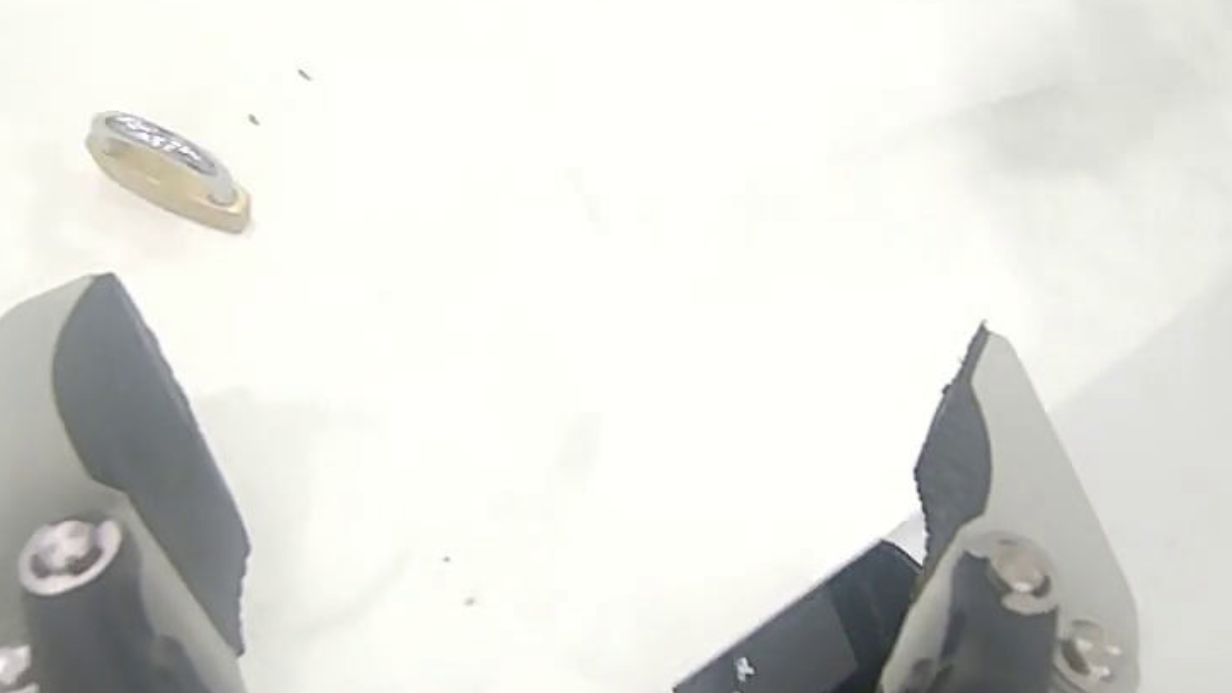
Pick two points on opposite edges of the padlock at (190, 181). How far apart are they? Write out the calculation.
Real span ~ 5.1 cm
Edges: (88, 130), (251, 211)
Span in pixels = sqrt((251 - 88)**2 + (211 - 130)**2) = 182 px
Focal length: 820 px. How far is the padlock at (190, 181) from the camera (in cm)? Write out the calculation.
Depth = focal length * real span / span in pixels = 820 * 5.1 / 182 = 23.0 cm
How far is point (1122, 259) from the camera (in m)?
0.426
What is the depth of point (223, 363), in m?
0.260
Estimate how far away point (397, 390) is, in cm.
28.0
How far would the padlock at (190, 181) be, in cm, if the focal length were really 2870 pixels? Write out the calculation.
Depth = focal length * real span / span in pixels = 2870 * 5.1 / 182 = 80.4 cm
